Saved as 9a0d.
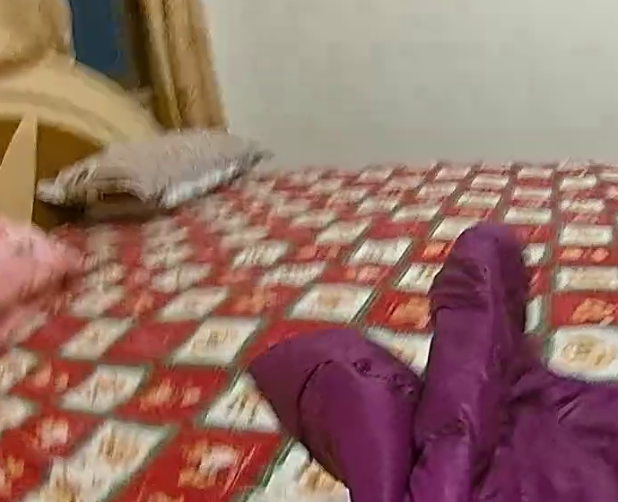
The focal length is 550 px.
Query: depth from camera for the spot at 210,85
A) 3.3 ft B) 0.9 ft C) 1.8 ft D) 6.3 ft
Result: D
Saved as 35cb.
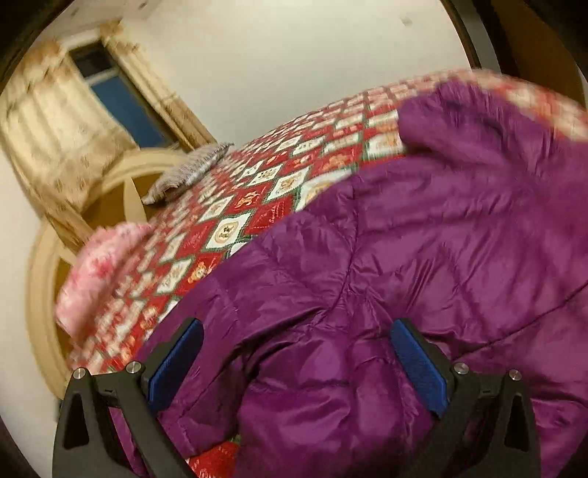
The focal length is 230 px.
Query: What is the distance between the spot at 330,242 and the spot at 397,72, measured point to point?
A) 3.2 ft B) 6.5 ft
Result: B
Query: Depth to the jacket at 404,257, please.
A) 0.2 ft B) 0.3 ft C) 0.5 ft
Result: C
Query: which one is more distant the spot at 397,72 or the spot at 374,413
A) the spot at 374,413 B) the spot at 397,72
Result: B
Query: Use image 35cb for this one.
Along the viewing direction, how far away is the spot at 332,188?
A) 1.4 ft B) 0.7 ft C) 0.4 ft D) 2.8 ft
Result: B
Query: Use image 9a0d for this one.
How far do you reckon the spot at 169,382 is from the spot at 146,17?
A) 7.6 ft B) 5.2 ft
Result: B
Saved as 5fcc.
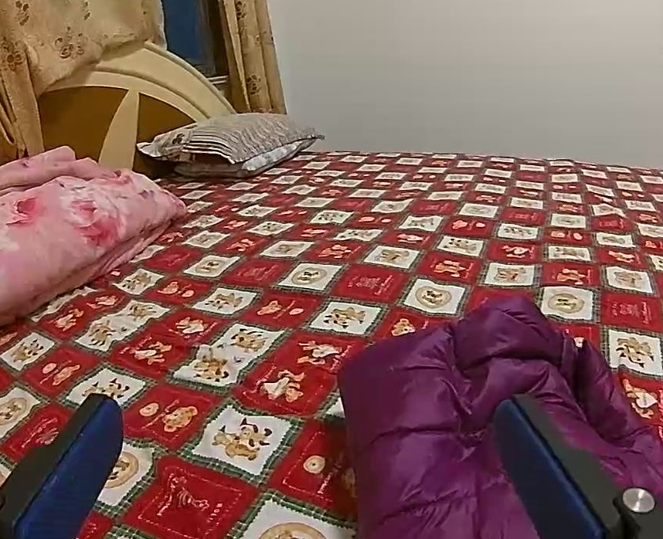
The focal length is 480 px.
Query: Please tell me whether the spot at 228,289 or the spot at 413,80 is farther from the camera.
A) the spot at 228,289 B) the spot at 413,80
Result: B
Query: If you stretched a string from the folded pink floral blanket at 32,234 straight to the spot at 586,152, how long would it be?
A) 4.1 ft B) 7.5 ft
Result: B
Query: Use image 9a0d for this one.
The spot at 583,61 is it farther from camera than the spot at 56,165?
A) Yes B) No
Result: A
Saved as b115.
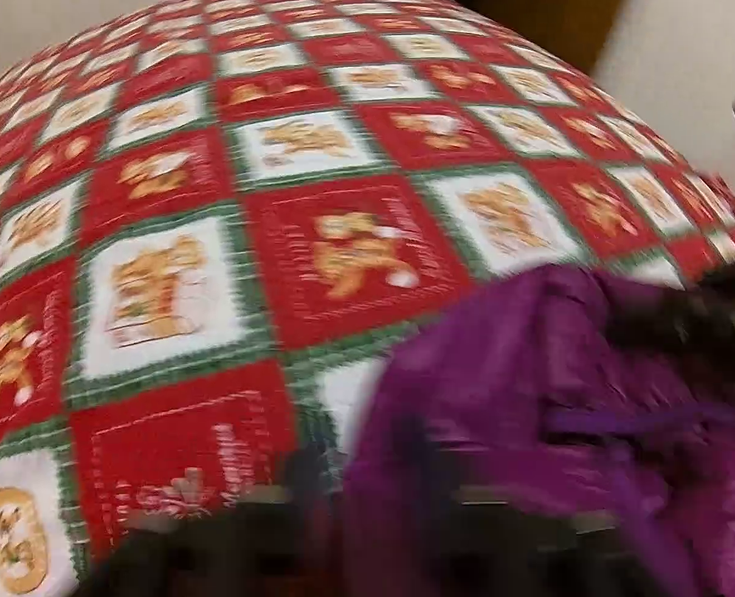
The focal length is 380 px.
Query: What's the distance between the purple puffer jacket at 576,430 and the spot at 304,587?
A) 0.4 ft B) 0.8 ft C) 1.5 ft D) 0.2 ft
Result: A
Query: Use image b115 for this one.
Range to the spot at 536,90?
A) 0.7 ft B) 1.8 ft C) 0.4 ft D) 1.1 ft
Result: D
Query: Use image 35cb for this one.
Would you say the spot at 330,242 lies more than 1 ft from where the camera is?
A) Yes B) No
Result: B
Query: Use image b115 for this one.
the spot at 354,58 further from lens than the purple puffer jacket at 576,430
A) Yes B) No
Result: A
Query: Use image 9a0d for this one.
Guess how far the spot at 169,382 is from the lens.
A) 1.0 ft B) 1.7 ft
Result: B
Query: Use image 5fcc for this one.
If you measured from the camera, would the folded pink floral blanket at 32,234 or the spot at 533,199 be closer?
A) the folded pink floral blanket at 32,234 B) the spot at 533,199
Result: A
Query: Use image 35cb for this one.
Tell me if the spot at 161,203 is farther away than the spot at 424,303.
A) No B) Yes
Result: B
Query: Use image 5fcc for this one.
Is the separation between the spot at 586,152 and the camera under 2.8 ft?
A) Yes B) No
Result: B
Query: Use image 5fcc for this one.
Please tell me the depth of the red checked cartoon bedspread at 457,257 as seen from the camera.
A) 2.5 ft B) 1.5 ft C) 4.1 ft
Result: A
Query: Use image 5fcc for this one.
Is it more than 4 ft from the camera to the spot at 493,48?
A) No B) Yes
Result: B
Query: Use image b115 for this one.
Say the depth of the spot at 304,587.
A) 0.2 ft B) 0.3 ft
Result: B
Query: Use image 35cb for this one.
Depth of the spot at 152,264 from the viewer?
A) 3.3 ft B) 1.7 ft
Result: B
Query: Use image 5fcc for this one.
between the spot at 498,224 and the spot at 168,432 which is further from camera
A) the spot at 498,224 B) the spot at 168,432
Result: A
